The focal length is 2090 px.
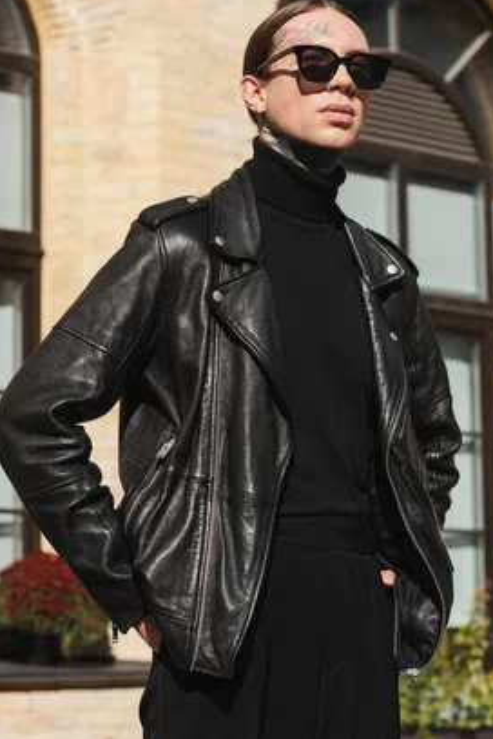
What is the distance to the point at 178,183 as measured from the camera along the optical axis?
9528 millimetres

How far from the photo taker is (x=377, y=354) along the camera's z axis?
11.6ft

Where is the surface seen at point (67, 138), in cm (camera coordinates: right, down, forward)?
(-84, -108, 977)

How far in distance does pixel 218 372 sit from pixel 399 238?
8025 mm

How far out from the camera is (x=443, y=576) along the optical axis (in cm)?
356

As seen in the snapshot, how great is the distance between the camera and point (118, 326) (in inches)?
134

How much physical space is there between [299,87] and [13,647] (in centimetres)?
561

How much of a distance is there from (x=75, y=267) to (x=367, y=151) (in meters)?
2.23

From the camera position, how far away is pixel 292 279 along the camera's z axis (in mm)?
3506

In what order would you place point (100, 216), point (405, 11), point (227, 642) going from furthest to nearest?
point (405, 11), point (100, 216), point (227, 642)

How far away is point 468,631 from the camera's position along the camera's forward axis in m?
10.6

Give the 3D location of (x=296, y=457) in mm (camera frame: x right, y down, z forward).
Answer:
(80, 142, 3370)

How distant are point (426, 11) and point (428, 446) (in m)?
8.16

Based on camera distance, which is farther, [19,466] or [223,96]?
[223,96]

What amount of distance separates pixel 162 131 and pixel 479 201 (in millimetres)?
2947

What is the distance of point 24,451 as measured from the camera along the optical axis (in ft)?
11.1

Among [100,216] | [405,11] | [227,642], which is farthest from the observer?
[405,11]

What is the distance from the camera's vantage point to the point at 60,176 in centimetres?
975

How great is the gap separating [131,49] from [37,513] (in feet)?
21.1

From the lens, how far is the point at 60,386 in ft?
11.1

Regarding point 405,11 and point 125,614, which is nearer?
point 125,614

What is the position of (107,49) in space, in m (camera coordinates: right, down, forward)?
(-0.64, -1.49, 9.68)
